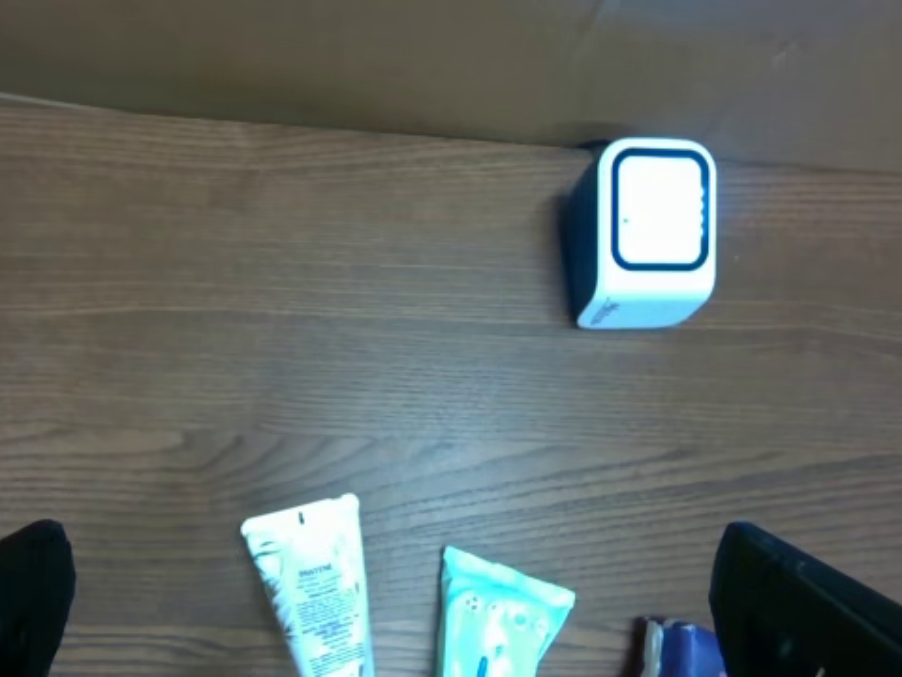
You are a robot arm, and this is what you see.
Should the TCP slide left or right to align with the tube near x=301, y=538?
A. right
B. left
B.
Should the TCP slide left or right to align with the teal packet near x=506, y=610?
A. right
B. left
A.
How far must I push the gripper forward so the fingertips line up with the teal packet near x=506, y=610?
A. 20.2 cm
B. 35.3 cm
A.
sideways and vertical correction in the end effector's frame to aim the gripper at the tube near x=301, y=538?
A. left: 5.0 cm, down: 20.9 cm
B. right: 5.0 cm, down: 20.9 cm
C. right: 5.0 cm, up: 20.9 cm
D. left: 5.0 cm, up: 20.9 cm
A.
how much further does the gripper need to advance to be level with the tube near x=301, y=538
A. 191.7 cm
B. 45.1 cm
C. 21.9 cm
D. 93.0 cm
C.
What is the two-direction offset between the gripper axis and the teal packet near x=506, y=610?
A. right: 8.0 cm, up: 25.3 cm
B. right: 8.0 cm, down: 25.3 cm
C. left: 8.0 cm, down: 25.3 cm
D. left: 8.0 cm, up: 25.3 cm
B.
